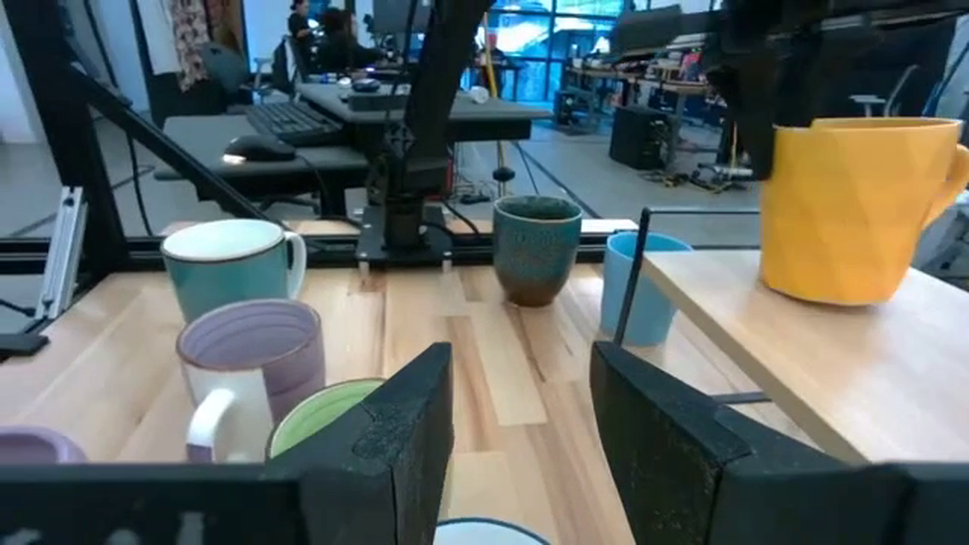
If x increases rightward in the image, is the image x of the dark mug near column 526, row 236 minus the image x of the pale purple mug near column 250, row 347 negative or positive?
positive
Reading the scene left to right like a line of text, which comes first, the white handle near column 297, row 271 or the dark mug near column 526, row 236?
the white handle
If a perception system reported the white handle's side relative to the gripper in the camera view with left and right swapped by a bug, which side would it report, left or right?
right
Answer false or true: in the wrist camera view, the gripper is to the left of the blue mug near column 227, row 256.
false
Which side, right or left, should the arm veer to avoid clipping the blue mug near column 227, row 256?
right
